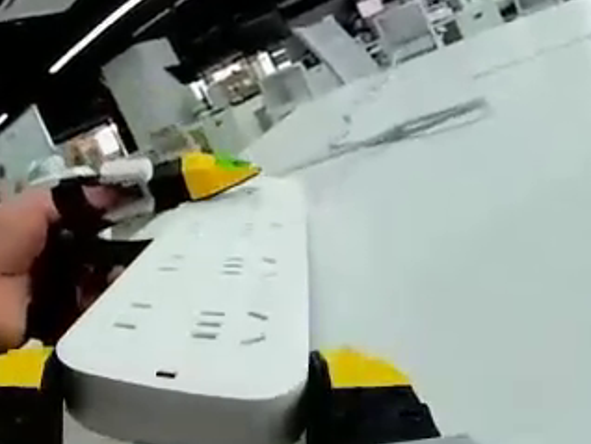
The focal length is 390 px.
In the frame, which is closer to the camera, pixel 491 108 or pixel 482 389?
pixel 482 389

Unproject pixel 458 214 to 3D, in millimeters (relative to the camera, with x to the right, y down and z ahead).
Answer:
(95, -2, 213)

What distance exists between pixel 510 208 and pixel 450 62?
68.0 centimetres

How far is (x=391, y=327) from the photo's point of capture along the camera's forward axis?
6.14 inches

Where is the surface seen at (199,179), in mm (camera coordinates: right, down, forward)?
(-59, -26, 236)

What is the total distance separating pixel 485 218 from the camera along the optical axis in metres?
0.196

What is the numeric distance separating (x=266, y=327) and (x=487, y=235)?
129mm

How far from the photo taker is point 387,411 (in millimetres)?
85

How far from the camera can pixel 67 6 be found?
3.021 meters

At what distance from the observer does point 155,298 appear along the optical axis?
12.0 cm

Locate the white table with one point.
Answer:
(558,208)

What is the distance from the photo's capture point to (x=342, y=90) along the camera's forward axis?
1.068 meters

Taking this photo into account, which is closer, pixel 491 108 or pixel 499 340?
pixel 499 340

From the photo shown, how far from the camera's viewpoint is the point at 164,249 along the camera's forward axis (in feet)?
0.514

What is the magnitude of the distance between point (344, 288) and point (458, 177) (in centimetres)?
12.3

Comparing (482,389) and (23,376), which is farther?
(482,389)

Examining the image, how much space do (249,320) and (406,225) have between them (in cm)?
14.3

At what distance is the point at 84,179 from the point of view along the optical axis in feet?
0.682

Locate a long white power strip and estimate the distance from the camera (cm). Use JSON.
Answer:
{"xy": [214, 301], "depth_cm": 12.3}
